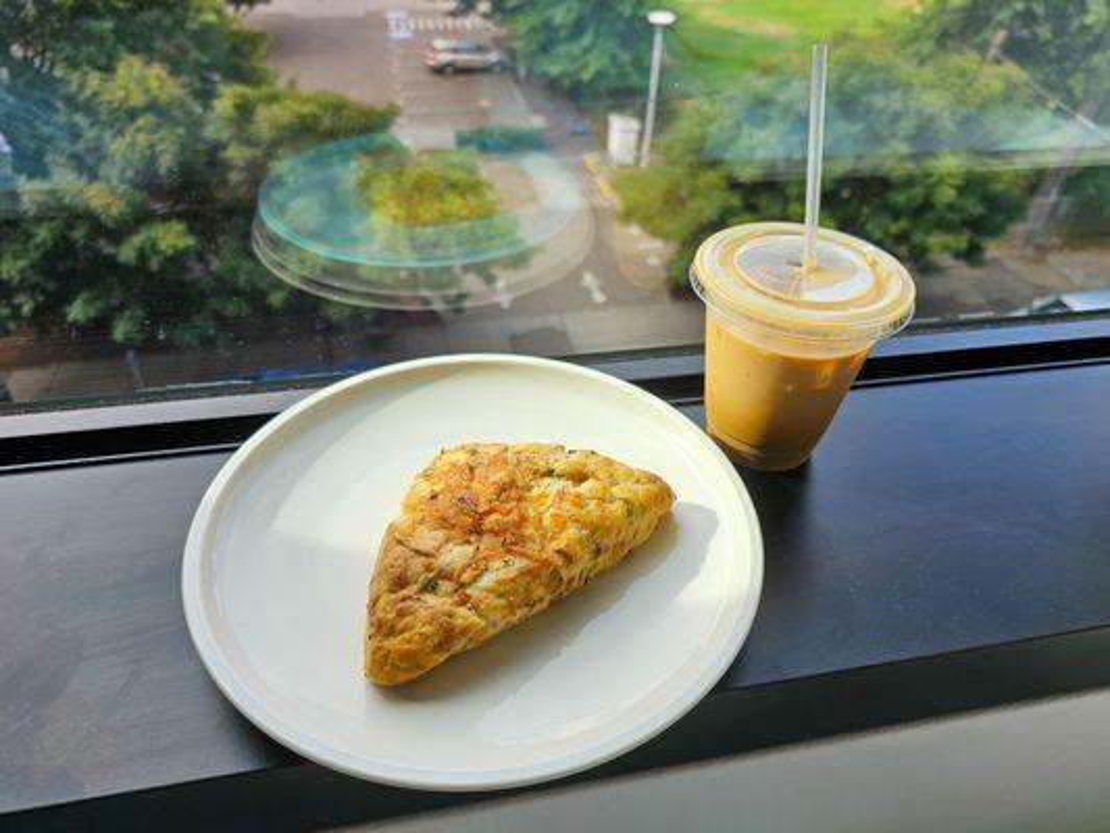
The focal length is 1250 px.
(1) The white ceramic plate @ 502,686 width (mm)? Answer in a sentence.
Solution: The breadth of the white ceramic plate @ 502,686 is about 227 millimetres.
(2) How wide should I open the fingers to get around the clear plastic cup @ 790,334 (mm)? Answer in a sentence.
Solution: The true width of the clear plastic cup @ 790,334 is 106 millimetres.
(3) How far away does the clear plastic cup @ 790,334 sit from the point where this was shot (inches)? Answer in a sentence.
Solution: The clear plastic cup @ 790,334 lies at roughly 20.4 inches from the camera.
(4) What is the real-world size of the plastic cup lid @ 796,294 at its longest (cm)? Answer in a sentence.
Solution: From one end to the other, the plastic cup lid @ 796,294 is roughly 9.4 centimetres.
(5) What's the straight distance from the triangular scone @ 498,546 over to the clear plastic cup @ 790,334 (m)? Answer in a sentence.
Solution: The actual distance between the triangular scone @ 498,546 and the clear plastic cup @ 790,334 is close to 0.149 metres.
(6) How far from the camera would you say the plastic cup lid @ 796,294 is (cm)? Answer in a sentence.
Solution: The distance between the lens and the plastic cup lid @ 796,294 is 52.6 centimetres.
